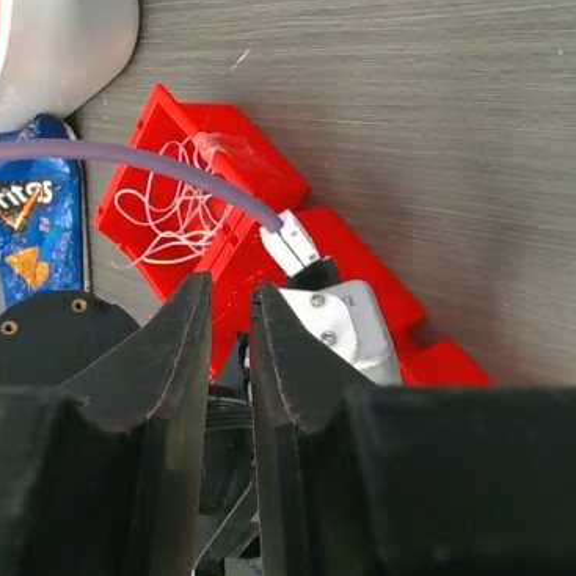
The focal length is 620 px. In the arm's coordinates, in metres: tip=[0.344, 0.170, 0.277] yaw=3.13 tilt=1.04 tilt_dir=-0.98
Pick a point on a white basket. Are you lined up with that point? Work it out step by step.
White basket: pixel (68, 29)
Where the gripper would land if lowered vertically: (561, 222)
Offset right in the picture ≈ -0.343 m
Offset up in the picture ≈ 0.139 m
Picture right, in the arm's axes = (cos(yaw), sin(yaw)) = (cos(3.13), sin(3.13)) = (-1.000, 0.012)
Picture up, in the arm's axes = (-sin(yaw), cos(yaw)) = (-0.012, -1.000)
Move = offset right × picture right + offset up × picture up = -0.343 × (-1.000, 0.012) + 0.139 × (-0.012, -1.000) = (0.341, -0.143) m
Goal = tip + move = (0.344, 0.170) + (0.341, -0.143) = (0.685, 0.027) m
Length of the move = √(0.341² + (-0.143)²) = 0.370 m
Lined up (within 0.02 m)? 0.370 ≥ 0.02, so no
